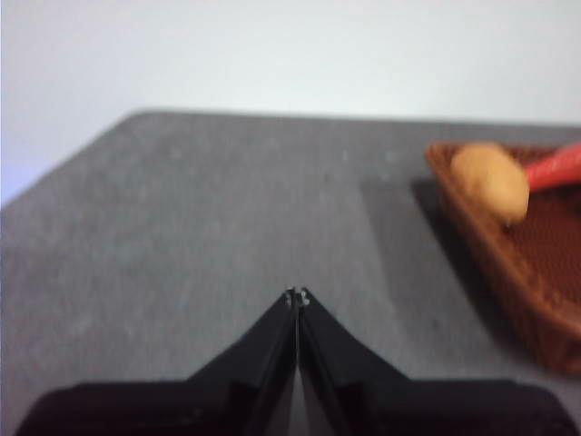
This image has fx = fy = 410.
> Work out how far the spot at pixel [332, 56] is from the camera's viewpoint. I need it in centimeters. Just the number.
68.3
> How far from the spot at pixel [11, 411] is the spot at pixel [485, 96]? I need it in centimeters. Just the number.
75.5
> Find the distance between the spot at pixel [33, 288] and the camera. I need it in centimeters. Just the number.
31.2
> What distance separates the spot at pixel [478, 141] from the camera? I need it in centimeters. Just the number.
64.1
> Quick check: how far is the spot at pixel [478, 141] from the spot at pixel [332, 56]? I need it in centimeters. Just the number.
27.0
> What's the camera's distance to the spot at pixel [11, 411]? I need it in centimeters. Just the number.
22.6
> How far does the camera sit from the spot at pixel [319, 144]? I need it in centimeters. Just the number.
60.2
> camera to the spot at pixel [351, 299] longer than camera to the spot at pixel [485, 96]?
No
